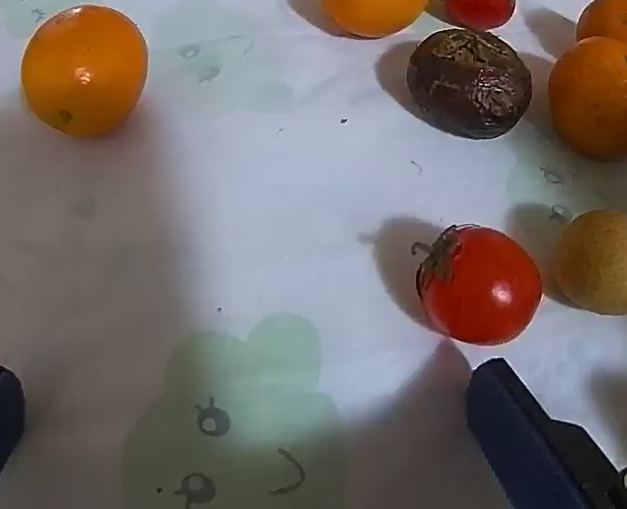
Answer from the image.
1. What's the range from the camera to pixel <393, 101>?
Estimated at 16.5 centimetres.
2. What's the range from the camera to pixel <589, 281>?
Estimated at 11.9 centimetres.
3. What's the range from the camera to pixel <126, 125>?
Estimated at 15.1 centimetres.
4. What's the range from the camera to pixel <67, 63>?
Estimated at 12.5 centimetres.
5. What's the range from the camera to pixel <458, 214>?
Estimated at 14.5 centimetres.
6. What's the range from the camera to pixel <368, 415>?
Estimated at 11.3 centimetres.
